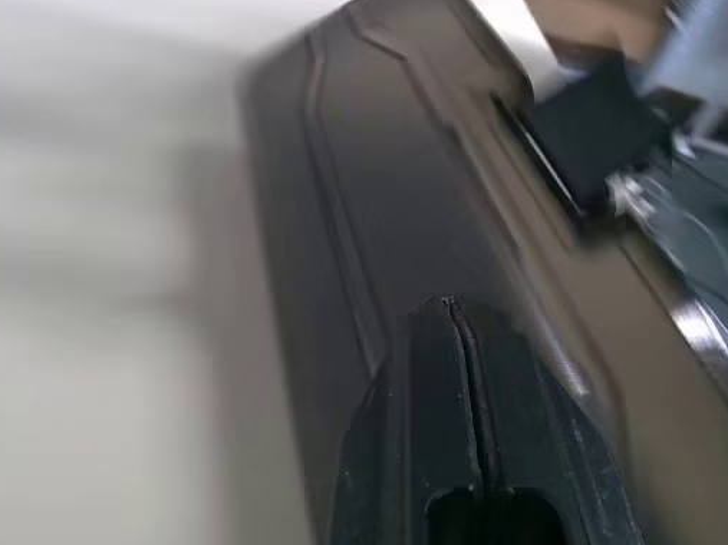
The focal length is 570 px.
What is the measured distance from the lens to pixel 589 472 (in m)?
0.06

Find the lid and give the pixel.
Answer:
(397,168)

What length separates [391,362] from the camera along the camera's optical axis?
73mm

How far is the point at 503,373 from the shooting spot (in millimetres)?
68

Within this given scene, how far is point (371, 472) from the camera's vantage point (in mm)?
61

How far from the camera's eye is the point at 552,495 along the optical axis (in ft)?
0.19

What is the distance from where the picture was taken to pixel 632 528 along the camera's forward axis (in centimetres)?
5.6

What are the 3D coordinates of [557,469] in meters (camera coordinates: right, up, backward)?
(0.021, -0.021, -0.059)

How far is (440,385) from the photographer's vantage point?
2.65 inches

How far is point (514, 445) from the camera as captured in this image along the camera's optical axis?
61 mm

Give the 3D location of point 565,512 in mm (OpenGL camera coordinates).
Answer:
(20, -24, -56)
